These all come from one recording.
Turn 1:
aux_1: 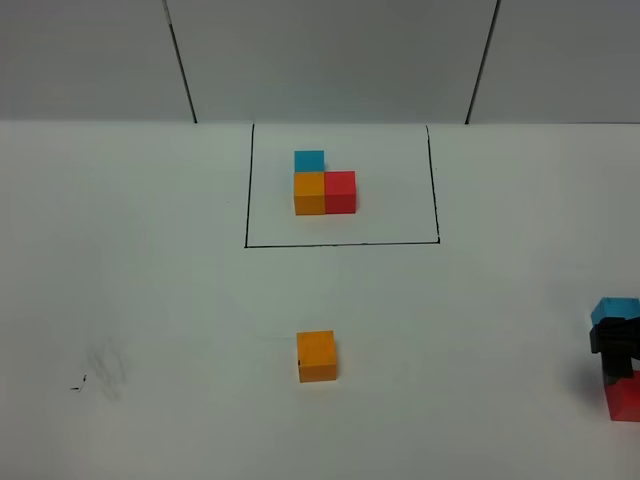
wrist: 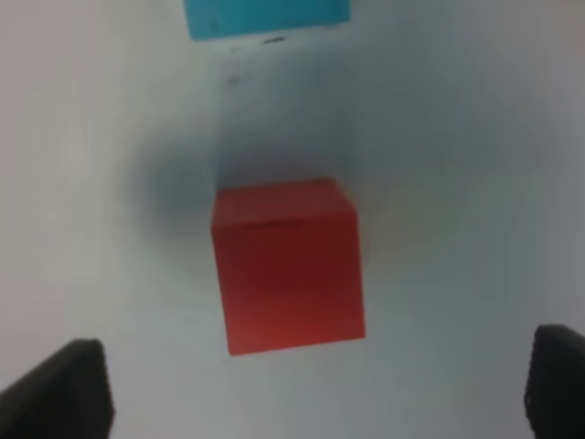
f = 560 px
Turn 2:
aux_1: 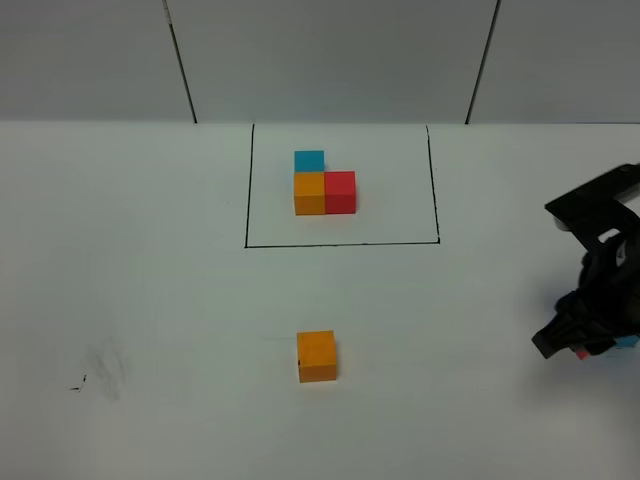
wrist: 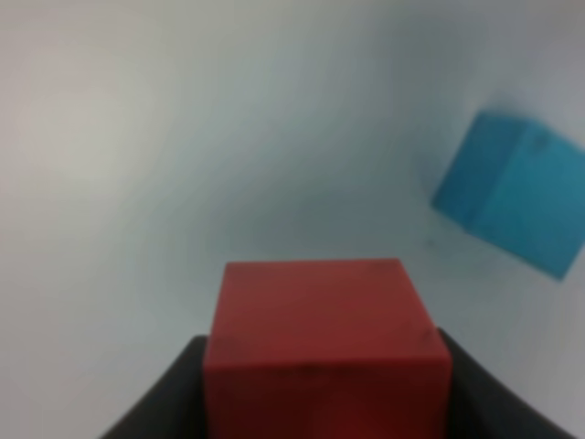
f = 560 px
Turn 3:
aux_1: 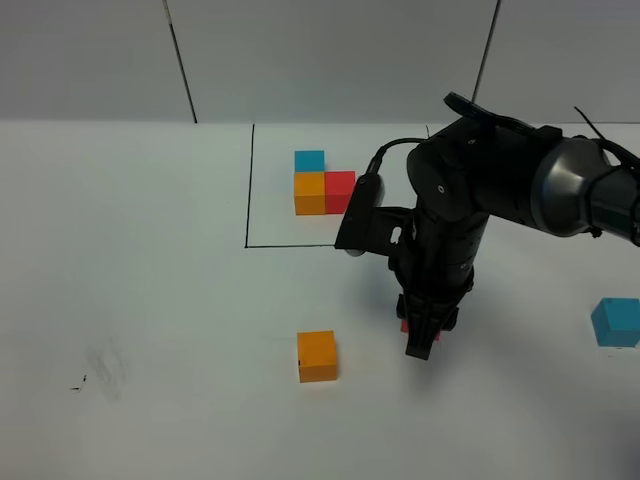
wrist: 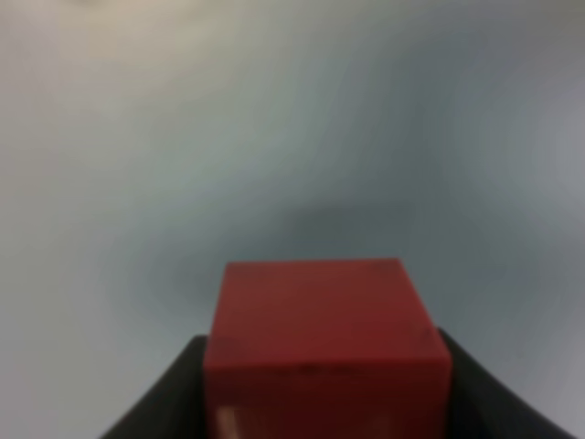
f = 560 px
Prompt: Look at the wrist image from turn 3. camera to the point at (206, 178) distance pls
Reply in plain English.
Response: Estimated at 0.185m.

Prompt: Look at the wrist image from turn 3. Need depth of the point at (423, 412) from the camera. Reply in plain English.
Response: It's 0.109m away.

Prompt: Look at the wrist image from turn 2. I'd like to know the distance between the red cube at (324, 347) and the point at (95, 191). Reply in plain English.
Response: Just about 0.133m.

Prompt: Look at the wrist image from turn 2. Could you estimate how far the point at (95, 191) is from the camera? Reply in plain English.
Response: Estimated at 0.210m.

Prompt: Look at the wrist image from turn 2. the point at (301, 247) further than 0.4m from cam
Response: No

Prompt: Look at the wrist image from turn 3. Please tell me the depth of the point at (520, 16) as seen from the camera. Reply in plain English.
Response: Maybe 0.176m.

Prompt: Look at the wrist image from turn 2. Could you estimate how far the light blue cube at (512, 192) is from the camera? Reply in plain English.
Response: It's roughly 0.187m from the lens.

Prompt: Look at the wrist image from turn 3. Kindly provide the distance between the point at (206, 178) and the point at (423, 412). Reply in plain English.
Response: About 0.107m, straight-line.

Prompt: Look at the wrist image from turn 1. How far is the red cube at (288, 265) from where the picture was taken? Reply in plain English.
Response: The red cube at (288, 265) sits about 0.154m away.

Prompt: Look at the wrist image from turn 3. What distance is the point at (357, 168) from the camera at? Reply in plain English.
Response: The point at (357, 168) sits about 0.189m away.

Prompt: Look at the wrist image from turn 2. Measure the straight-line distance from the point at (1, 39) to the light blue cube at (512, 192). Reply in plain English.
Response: About 0.181m.

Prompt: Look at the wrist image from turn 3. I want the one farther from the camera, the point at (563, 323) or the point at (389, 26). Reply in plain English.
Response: The point at (563, 323) sits farther back.

